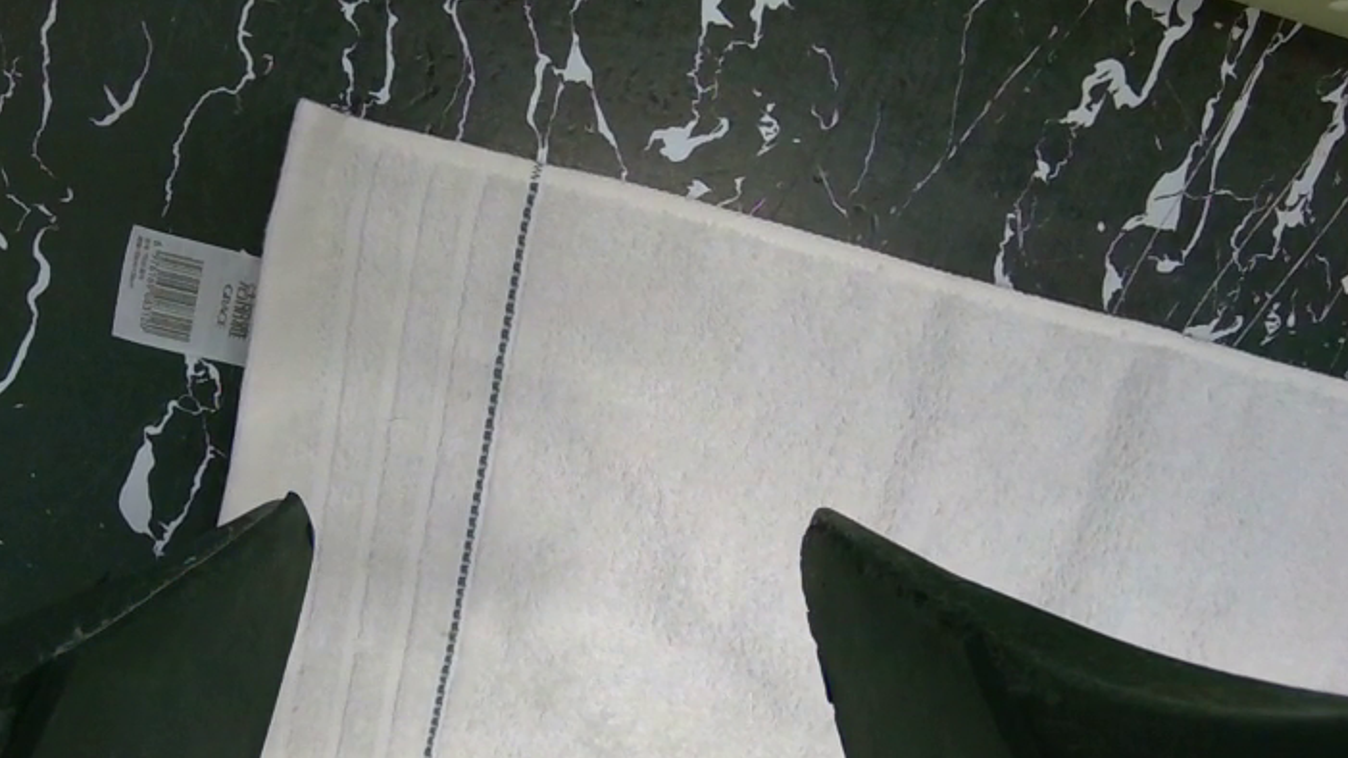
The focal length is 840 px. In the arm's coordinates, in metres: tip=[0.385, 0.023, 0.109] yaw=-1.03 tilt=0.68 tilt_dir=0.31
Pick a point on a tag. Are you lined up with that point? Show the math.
Tag: at (183, 312)
Where the gripper would land, going straight down: (500, 413)
Gap right in the image ≈ -0.083 m
Gap up in the image ≈ 0.030 m
Image right, in the arm's axes = (cos(yaw), sin(yaw)) = (cos(-1.03), sin(-1.03)) = (0.515, -0.857)
Image up, in the arm's axes = (-sin(yaw), cos(yaw)) = (0.857, 0.515)
Move = gap right × image right + gap up × image up = -0.083 × (0.515, -0.857) + 0.030 × (0.857, 0.515) = (-0.017, 0.087) m
Goal = tip + move = (0.385, 0.023) + (-0.017, 0.087) = (0.368, 0.110) m
Length of the move = √((-0.017)² + 0.087²) = 0.089 m
Lined up (within 0.02 m)? 0.089 ≥ 0.02, so no
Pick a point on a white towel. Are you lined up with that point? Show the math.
White towel: at (585, 374)
Where the gripper would land, going straight down: (500, 413)
Gap right in the image ≈ 0.025 m
Gap up in the image ≈ 0.011 m
Image right, in the arm's axes = (cos(yaw), sin(yaw)) = (cos(-1.03), sin(-1.03)) = (0.515, -0.857)
Image up, in the arm's axes = (-sin(yaw), cos(yaw)) = (0.857, 0.515)
Move = gap right × image right + gap up × image up = 0.025 × (0.515, -0.857) + 0.011 × (0.857, 0.515) = (0.022, -0.016) m
Goal = tip + move = (0.385, 0.023) + (0.022, -0.016) = (0.407, 0.007) m
Length of the move = √(0.022² + (-0.016)²) = 0.027 m
Lined up (within 0.02 m)? 0.027 ≥ 0.02, so no
